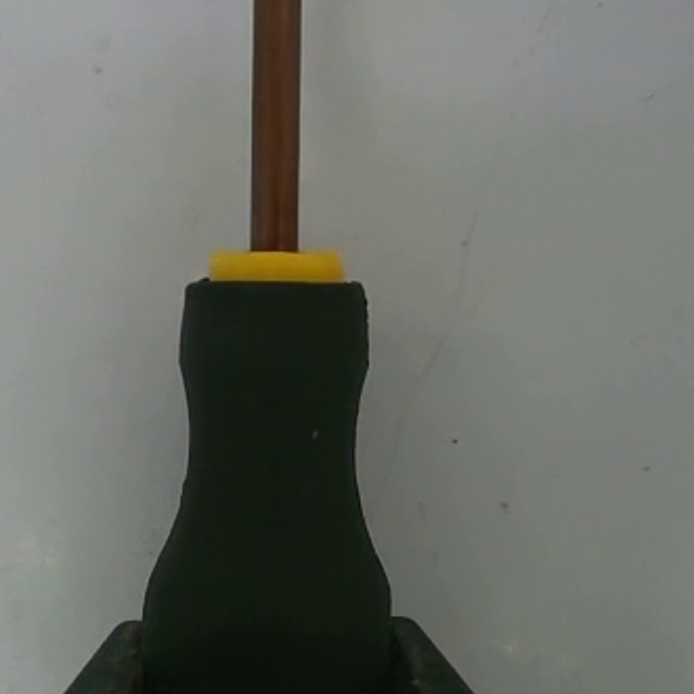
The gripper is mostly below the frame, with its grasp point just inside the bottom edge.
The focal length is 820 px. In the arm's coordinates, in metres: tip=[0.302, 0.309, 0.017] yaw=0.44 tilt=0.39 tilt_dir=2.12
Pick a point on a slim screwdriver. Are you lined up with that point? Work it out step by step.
Slim screwdriver: pixel (269, 470)
Spot straight below the gripper: (266, 665)
Error right in the picture ≈ 0.000 m
Error up in the picture ≈ 0.026 m
Picture right, in the arm's axes = (cos(yaw), sin(yaw)) = (cos(0.44), sin(0.44)) = (0.905, 0.426)
Picture up, in the arm's axes = (-sin(yaw), cos(yaw)) = (-0.426, 0.905)
Move = error right · picture right + error up · picture up = 0.000 · (0.905, 0.426) + 0.026 · (-0.426, 0.905) = (-0.011, 0.024) m
Target = tip + move = (0.302, 0.309) + (-0.011, 0.024) = (0.291, 0.333) m
Length of the move = √((-0.011)² + 0.024²) = 0.026 m
Lined up (within 0.02 m)? 0.026 ≥ 0.02, so no
